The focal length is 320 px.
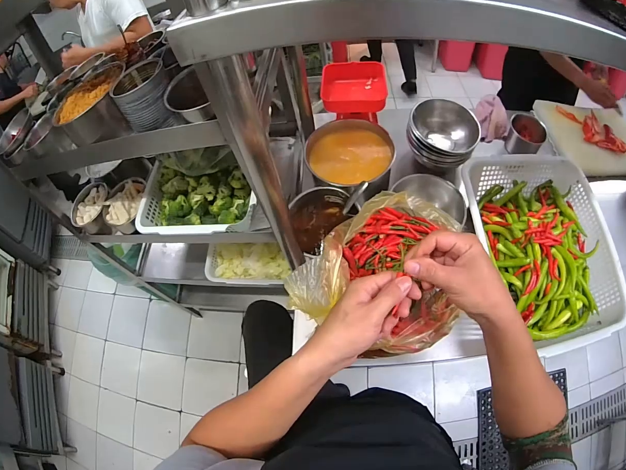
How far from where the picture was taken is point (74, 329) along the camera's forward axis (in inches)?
57.68

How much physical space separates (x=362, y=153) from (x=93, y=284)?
5.838 ft

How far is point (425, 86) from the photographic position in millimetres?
2062

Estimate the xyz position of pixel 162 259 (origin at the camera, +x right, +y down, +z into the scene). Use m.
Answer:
(-0.540, 0.097, 1.057)

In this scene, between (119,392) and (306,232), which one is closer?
(306,232)

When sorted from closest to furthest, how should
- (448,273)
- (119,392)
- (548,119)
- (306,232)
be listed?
(448,273), (306,232), (548,119), (119,392)

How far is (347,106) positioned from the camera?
666 millimetres

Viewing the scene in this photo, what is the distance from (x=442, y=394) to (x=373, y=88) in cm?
125.9

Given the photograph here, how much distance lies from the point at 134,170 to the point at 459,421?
5.436 feet

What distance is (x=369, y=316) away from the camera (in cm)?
31.0

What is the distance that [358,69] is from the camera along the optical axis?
2.195 feet

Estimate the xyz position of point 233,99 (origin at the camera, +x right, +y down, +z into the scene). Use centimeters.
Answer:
(-7.2, -11.9, 25.8)

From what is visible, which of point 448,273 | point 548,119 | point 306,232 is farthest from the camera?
point 548,119

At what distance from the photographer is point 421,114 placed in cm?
67.4

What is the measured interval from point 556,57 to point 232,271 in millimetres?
1232

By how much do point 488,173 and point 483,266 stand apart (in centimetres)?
55.8

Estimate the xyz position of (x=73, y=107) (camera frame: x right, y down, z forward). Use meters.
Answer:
(-0.438, -0.218, 0.418)

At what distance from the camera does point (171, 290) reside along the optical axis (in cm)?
126.2

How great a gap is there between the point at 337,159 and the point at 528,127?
1.809ft

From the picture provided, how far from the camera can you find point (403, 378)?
1234 millimetres

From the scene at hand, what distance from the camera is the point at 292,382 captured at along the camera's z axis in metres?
0.322

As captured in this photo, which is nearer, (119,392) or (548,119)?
(548,119)
